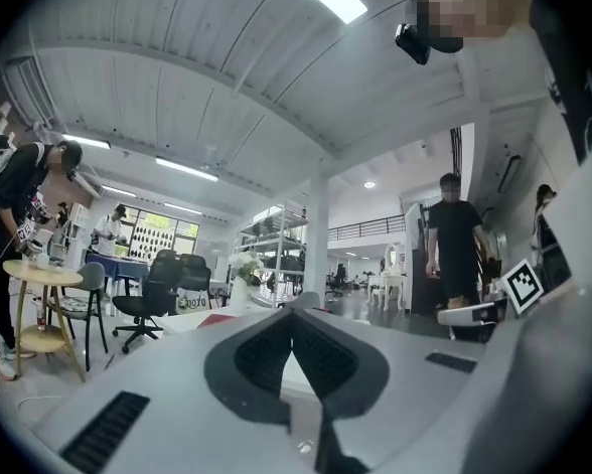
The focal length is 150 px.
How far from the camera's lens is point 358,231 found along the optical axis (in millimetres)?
7600

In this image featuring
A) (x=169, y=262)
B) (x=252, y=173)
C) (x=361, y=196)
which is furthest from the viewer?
(x=361, y=196)

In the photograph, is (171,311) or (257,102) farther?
(257,102)

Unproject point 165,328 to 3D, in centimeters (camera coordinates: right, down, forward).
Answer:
(-44.9, 32.3, 37.8)

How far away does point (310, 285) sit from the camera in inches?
79.83

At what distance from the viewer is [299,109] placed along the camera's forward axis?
156.0 cm

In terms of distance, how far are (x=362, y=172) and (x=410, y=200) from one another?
10.539ft

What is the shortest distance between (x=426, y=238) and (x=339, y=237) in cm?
417.3

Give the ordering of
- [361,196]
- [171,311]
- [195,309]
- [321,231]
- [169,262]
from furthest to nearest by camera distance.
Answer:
[361,196] > [321,231] > [169,262] > [195,309] > [171,311]

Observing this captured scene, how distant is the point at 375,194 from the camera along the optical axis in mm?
7809

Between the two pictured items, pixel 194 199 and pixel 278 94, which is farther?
pixel 194 199

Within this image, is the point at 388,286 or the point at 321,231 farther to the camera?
the point at 388,286

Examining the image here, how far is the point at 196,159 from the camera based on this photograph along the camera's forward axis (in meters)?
2.43

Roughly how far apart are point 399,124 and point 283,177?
2.27 m

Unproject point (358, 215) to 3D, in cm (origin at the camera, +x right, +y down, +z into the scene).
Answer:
(335.5, -112.2, 777.0)

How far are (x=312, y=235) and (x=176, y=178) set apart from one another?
3544 mm

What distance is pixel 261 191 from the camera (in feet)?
11.39

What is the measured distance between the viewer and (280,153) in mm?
2379

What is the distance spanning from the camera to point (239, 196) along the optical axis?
156.46 inches

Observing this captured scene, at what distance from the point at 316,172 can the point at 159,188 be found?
4.20 meters

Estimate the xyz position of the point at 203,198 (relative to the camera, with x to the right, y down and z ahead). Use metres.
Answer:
(-2.771, -1.159, 4.062)

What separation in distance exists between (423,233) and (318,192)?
4.46 m

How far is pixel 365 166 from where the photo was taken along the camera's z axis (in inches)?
235.70
